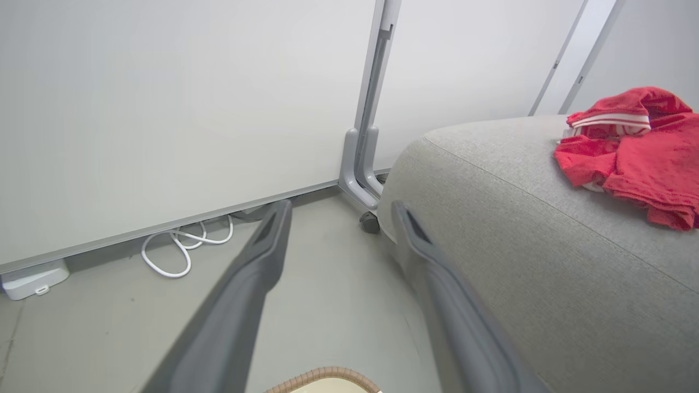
Q1. The surface at (104, 56) is less than 0.6 m from camera, true? True or false?
A1. true

Q2. Depth estimate for the surface at (196, 59), please.
A2. From where the picture was taken, the surface at (196, 59) is about 0.438 m away.

Q3. What distance is there between the surface at (196, 59) and the surface at (116, 311)?
A3. The direct distance between the surface at (196, 59) and the surface at (116, 311) works out to 0.473 m.

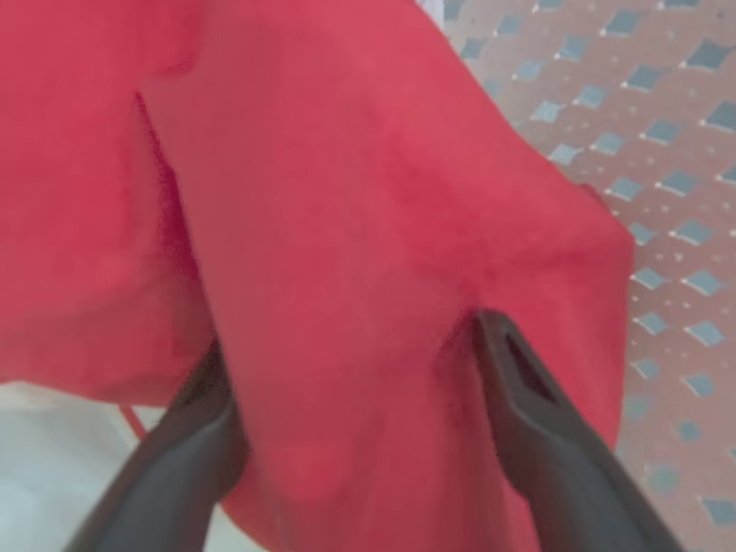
Q4. The surface at (732, 337) is less than 0.3 m from camera, true? True or false?
A4. true

Q5. Depth estimate for the surface at (461, 8), please.
A5. From where the picture was taken, the surface at (461, 8) is about 0.140 m away.

Q6. What distance is there between the surface at (703, 398) and the surface at (727, 436)?
A6. The direct distance between the surface at (703, 398) and the surface at (727, 436) works out to 0.009 m.

